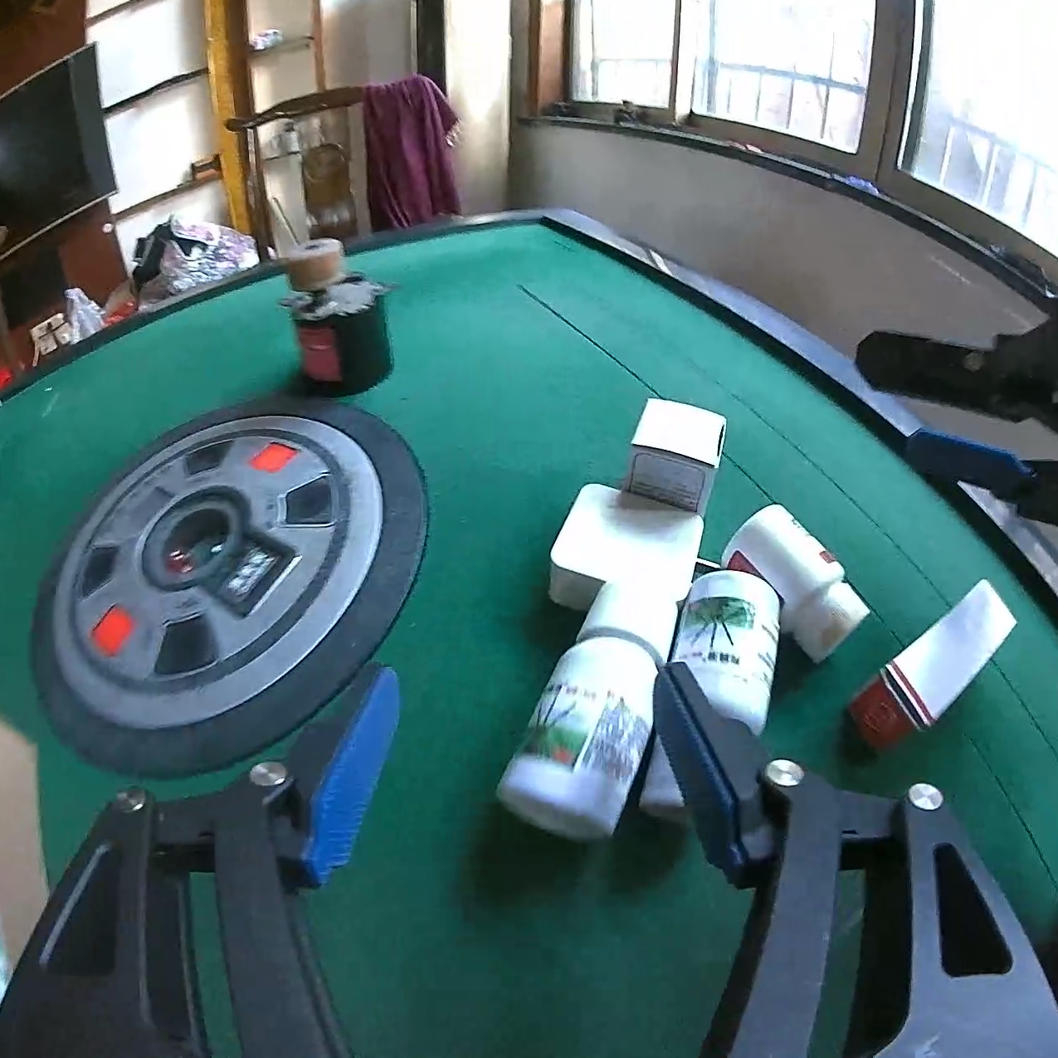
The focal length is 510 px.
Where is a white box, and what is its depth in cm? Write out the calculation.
Location: (677, 441)
Opposite edges: (632, 441), (718, 467)
Span in the image = √((718 − 632)² + (467 − 441)²) = 90 px
Real span ≈ 3.3 cm
Depth = focal length × real span / span in the image = 510 × 3.3 / 90 = 18.7 cm
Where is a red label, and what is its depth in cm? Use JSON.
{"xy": [318, 344], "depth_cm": 26.1}
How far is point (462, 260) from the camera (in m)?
0.453
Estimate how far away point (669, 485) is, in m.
0.187
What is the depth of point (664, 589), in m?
0.166
